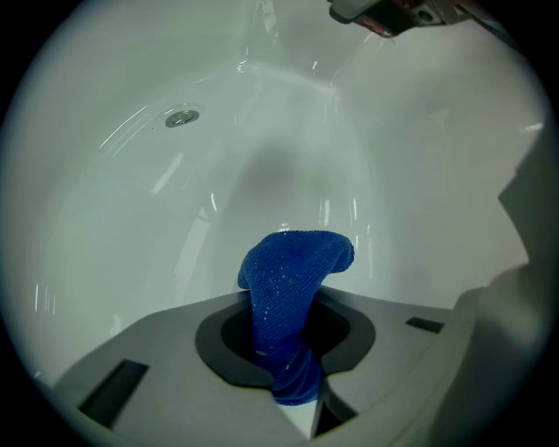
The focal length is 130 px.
- Give me the difference in range between the surface at (224,111) and the surface at (255,323), the first being farther. In meters, please. Digits only.
= 0.139
- I'm trying to figure out if the drain @ (180,116) or the surface at (289,312) is closer to the camera. Which?
= surface at (289,312)
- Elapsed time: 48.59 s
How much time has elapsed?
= 48.59 seconds
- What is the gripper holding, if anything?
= a blue cloth
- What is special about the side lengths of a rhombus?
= All four sides of a rhombus are the same length.
- What's nearer the camera in this picture, the surface at (188,144) or the surface at (220,114)?
= surface at (188,144)
- Please tell me the depth of the surface at (344,313) as seen from the camera. In meters, please. Digits only.
= 0.060
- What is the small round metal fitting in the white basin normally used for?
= letting water drain out
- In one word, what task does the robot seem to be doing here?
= cleaning
